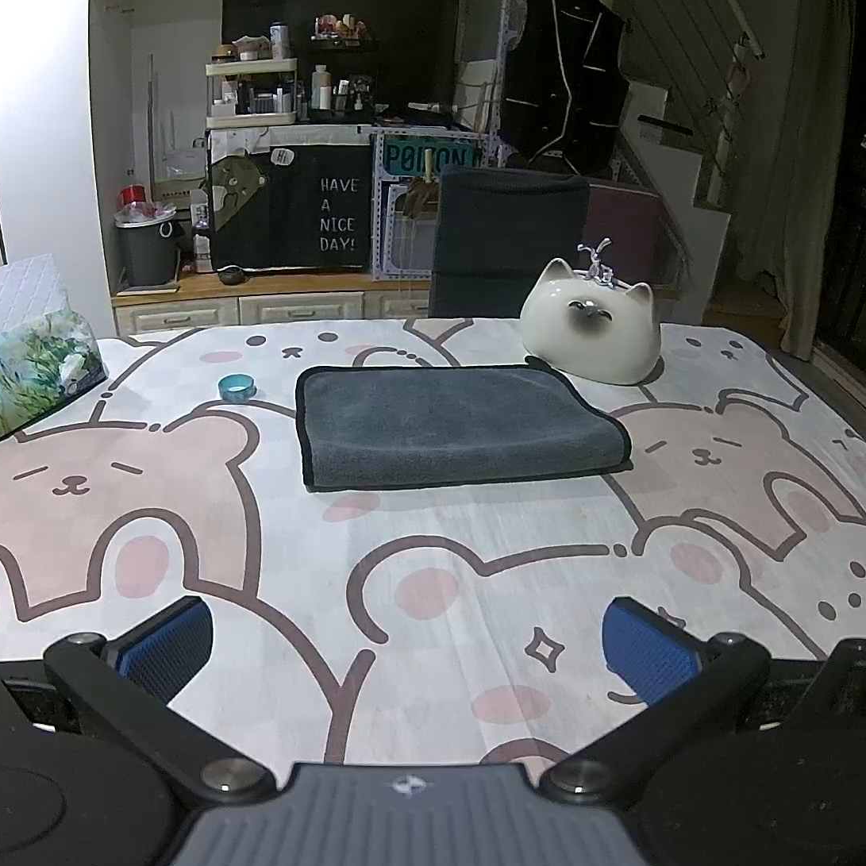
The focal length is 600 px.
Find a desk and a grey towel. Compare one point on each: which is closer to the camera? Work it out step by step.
Desk: pixel (330, 568), depth ≈ 42.4 cm
Grey towel: pixel (457, 425), depth ≈ 56.0 cm
Comparison: 42.4 < 56.0
Closer to the camera: desk
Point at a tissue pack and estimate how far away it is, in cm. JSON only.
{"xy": [17, 370], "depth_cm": 51.4}
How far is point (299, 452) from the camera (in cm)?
53.3
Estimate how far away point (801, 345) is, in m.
2.605
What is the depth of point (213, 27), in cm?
181.7
